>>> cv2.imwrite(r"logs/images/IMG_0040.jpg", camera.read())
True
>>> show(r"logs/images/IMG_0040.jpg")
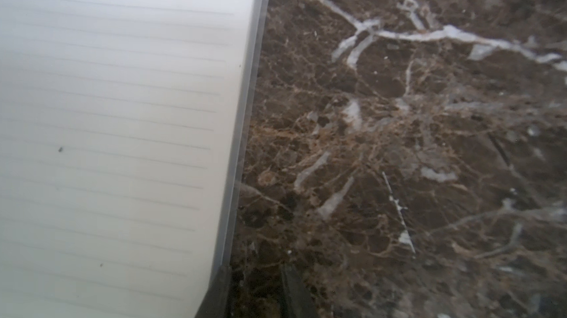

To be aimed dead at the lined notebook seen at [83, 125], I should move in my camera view up.
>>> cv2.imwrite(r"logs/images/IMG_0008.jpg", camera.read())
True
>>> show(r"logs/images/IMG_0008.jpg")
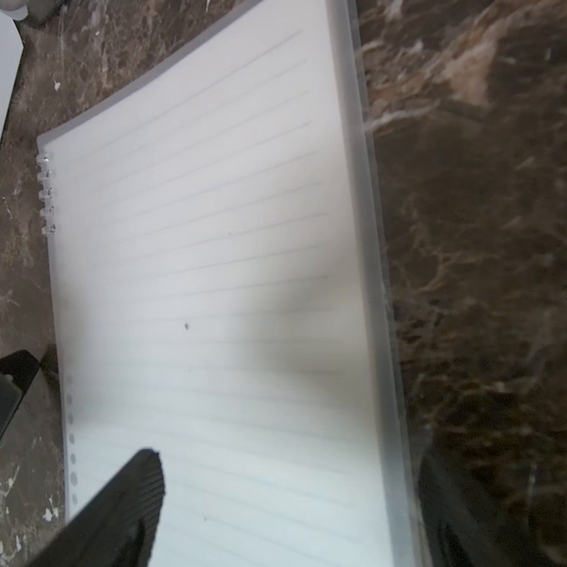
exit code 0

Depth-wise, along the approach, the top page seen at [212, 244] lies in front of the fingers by 6.8 centimetres.
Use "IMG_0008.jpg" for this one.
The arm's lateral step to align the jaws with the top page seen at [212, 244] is 3.2 centimetres to the left.
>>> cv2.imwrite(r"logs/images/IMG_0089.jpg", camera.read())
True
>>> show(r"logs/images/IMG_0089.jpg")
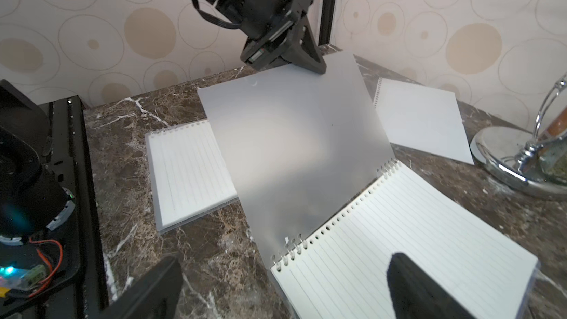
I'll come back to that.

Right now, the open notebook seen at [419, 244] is 25.2 centimetres from the gripper tips.
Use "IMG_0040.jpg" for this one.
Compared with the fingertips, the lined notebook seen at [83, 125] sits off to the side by 8.9 centimetres to the left.
